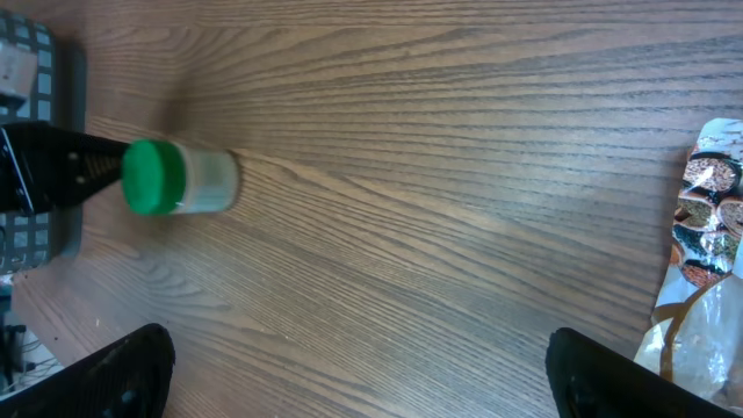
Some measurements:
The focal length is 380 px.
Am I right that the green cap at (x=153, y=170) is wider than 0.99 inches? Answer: Yes.
